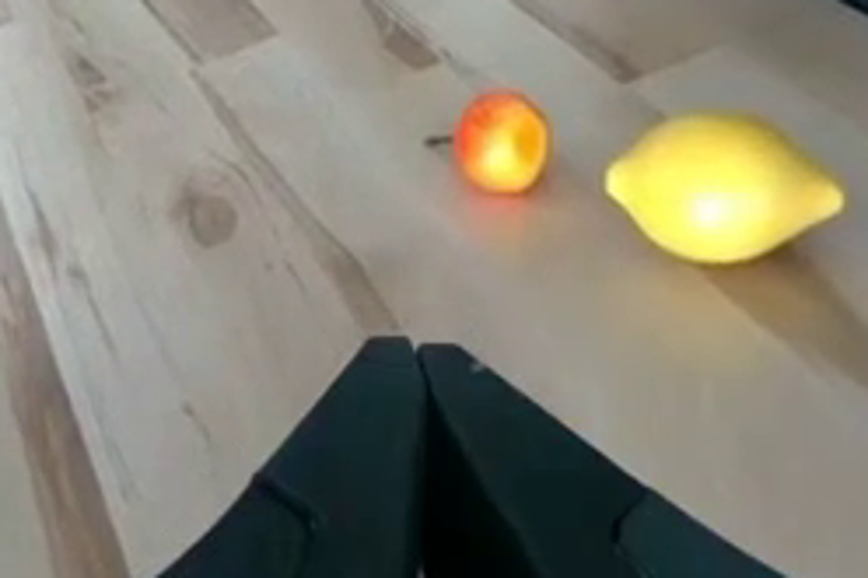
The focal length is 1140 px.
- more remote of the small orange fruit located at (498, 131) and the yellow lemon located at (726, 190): the small orange fruit
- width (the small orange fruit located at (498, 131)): 3.1 centimeters
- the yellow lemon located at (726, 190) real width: 4.6 centimeters
